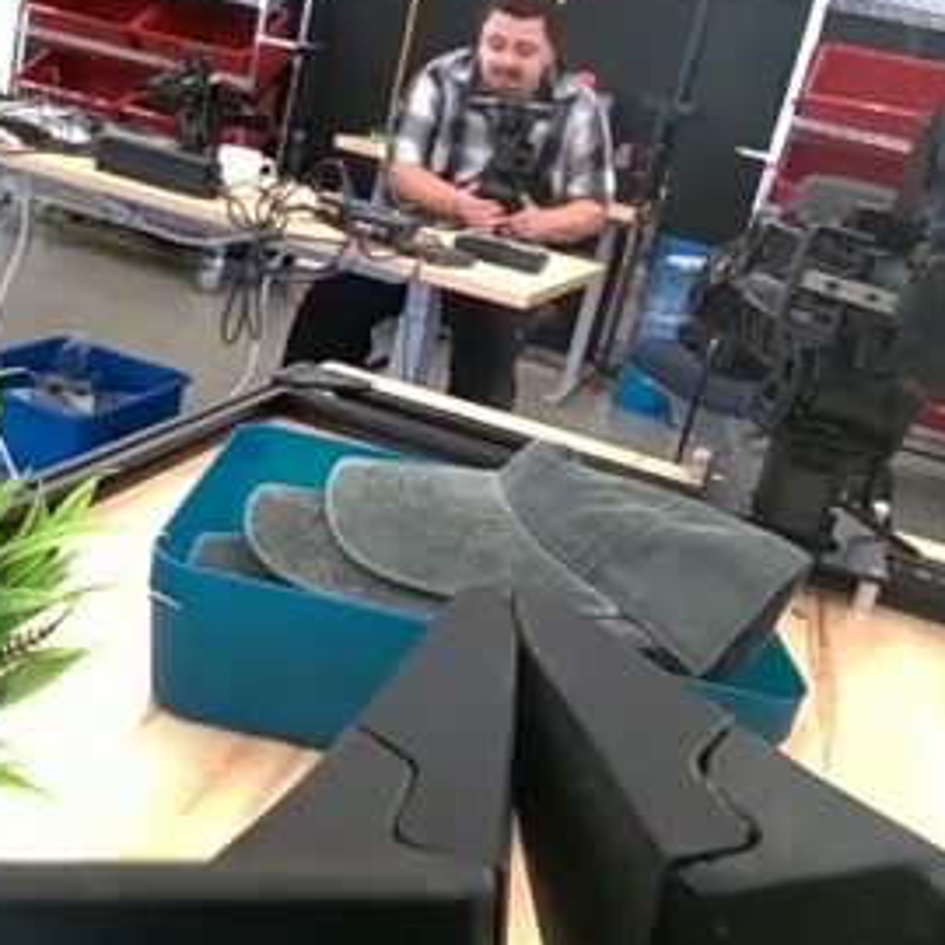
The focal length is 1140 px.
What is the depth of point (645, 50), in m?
3.786
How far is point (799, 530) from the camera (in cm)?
73.8
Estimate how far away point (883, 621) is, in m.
0.745
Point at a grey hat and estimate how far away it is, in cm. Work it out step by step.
Position in the image: (544, 523)
Edges: (332, 471), (781, 606)
Span in the image = √((781 − 332)² + (606 − 471)²) = 469 px
Real span ≈ 19.8 cm
Distance = focal length × real span ÷ span in the image = 1140 × 19.8 ÷ 469 = 48.1 cm
